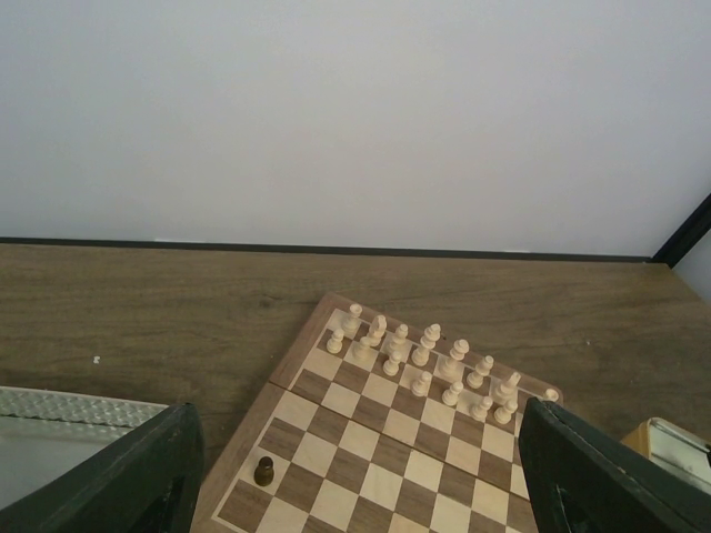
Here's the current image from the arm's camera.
Depth to the dark pawn at (262,471), please. (in centimetres) Digits only. 32.8
What distance separates the dark pawn at (262,471) from the point at (494,166) in centimetres? Digits only. 48.9
which of the point at (453,198) and the point at (122,412) does the camera see from farther away point at (453,198)
Depth-wise, which is further back, the point at (550,58) or the point at (509,313)? point at (509,313)
